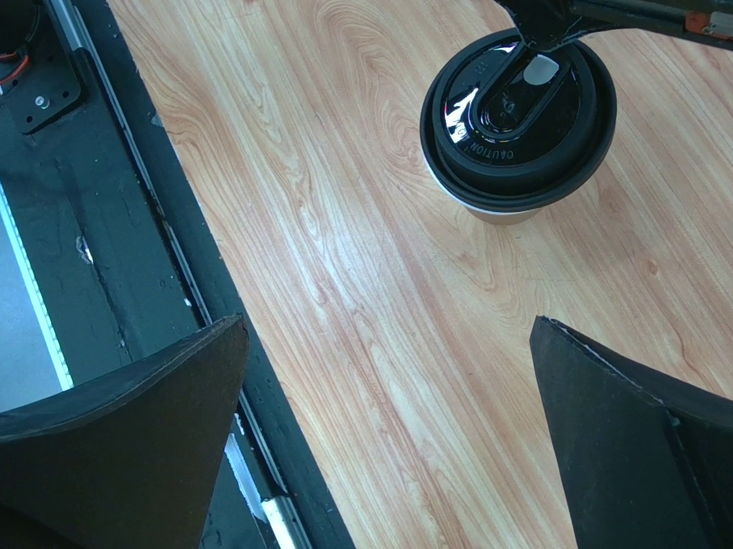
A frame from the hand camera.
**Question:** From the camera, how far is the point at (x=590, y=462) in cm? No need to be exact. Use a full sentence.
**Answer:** Along the camera's viewing axis, the point at (x=590, y=462) is 10 centimeters out.

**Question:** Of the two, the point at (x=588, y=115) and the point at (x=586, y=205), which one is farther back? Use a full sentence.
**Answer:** Of the point at (x=588, y=115) and the point at (x=586, y=205), the more distant from the viewpoint is the point at (x=586, y=205).

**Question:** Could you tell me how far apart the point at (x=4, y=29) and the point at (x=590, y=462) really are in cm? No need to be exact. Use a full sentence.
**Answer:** The estimated distance from the point at (x=590, y=462) to the point at (x=4, y=29) is 54 centimeters.

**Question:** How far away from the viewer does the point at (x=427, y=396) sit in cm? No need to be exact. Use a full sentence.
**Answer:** The point at (x=427, y=396) appears at a camera distance of 33 centimeters.

